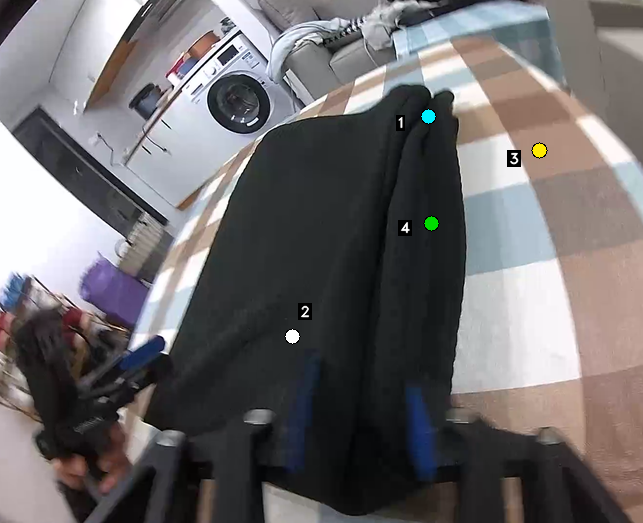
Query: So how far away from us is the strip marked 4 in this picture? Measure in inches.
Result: Roughly 6.0 in.
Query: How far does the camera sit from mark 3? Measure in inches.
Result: Its depth is about 6.2 in.
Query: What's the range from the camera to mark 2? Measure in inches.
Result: Mark 2 sits about 7.2 in away.
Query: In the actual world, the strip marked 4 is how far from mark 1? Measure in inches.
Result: approx 4.6 in
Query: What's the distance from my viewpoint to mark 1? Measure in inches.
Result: The camera is 8.3 in from mark 1.
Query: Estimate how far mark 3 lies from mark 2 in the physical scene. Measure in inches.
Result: Looks like 8.3 in.
